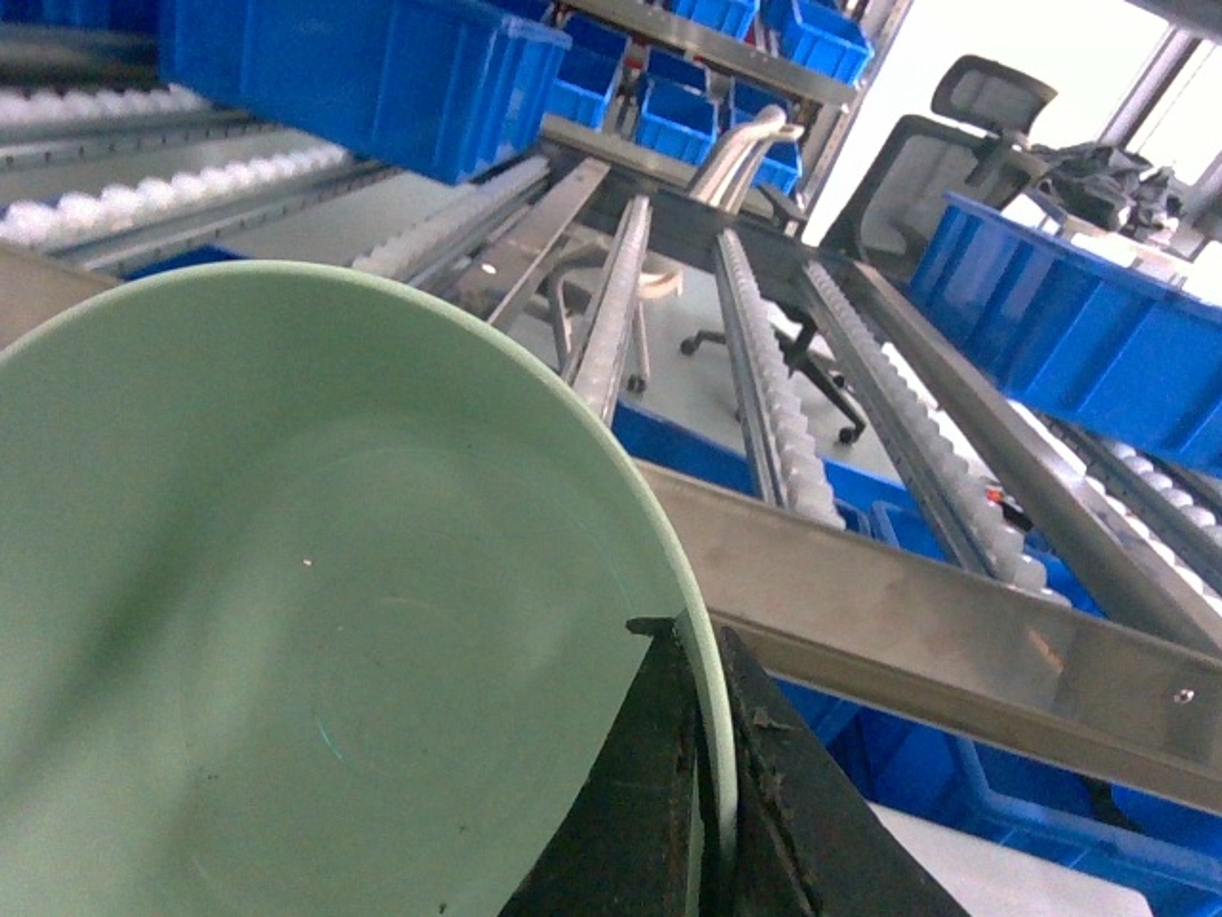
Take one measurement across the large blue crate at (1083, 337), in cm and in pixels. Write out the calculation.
True span ≈ 17.5 cm
Endpoints: (1051, 413), (1114, 266)
Span in pixels = √((1114 - 1051)² + (413 - 266)²) = 160 px
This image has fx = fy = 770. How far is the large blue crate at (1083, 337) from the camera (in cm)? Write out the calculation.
Distance = focal length × true span / span in pixels = 770 × 17.5 / 160 = 84.2 cm
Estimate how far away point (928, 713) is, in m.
0.441
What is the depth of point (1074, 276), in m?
0.830
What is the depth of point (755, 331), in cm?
79.6
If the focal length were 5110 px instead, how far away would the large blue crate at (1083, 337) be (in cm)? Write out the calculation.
Distance = focal length × true span / span in pixels = 5110 × 17.5 / 160 = 558.9 cm
